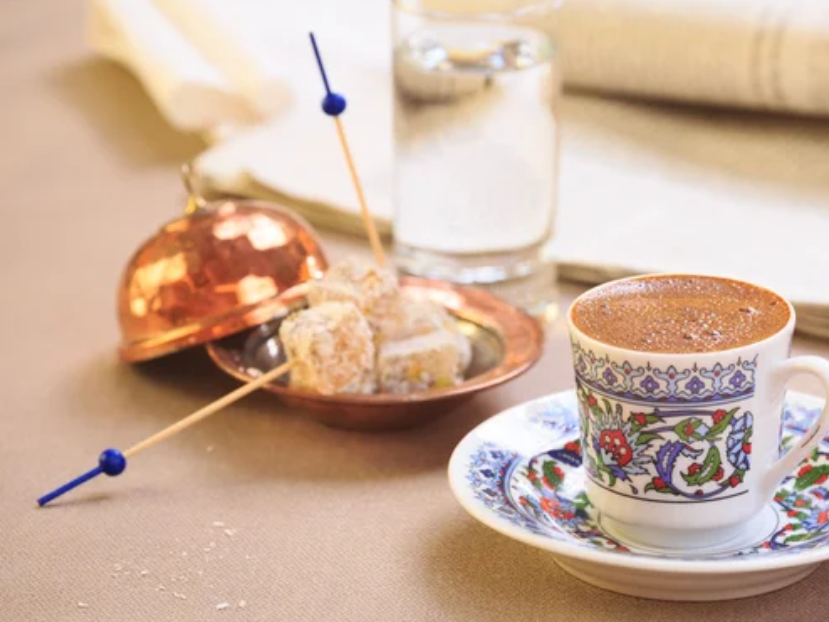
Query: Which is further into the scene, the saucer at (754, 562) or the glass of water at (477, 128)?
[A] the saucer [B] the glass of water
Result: [B]
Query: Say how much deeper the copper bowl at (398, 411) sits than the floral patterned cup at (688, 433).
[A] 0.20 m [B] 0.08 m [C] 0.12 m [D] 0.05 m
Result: [B]
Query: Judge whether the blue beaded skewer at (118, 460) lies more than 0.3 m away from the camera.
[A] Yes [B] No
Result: [A]
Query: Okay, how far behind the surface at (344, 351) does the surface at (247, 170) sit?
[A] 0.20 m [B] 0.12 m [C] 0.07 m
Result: [A]
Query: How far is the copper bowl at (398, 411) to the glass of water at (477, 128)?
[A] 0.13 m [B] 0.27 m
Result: [A]
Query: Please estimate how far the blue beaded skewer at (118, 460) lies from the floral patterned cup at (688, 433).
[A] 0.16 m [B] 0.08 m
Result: [A]
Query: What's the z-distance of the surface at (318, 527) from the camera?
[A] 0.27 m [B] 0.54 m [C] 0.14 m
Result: [B]
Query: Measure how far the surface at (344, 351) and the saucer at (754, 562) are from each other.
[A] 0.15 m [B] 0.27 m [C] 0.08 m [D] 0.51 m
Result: [A]
